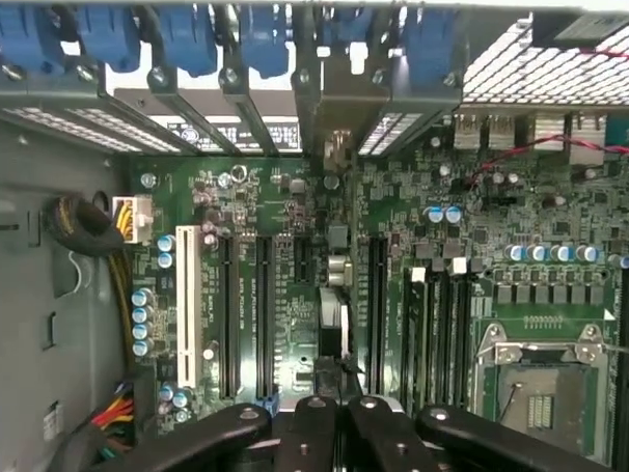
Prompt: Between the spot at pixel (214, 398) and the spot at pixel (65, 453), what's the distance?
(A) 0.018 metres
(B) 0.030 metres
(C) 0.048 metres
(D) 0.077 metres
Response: (D) 0.077 metres

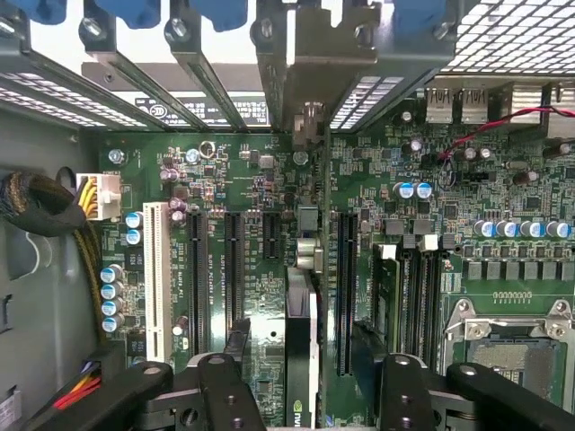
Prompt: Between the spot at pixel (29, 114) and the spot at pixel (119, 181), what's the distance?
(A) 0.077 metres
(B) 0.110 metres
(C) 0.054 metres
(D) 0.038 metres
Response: (C) 0.054 metres

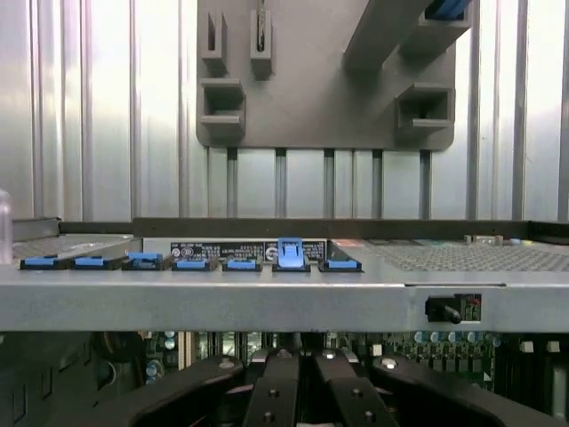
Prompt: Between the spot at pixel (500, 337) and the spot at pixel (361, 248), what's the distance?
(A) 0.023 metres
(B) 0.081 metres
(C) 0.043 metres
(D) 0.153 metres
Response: (D) 0.153 metres

